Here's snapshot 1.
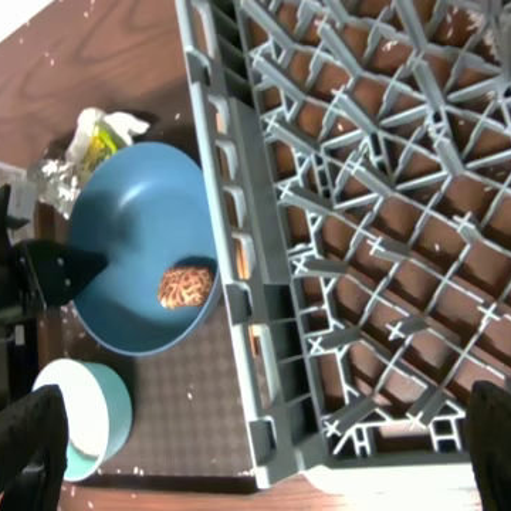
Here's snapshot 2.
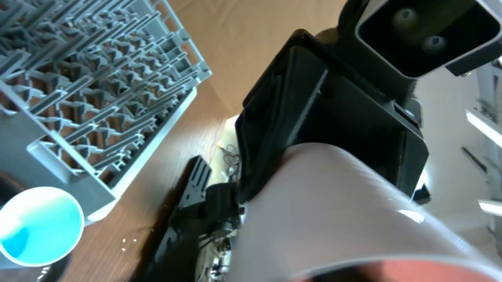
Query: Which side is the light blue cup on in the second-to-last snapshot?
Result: Left
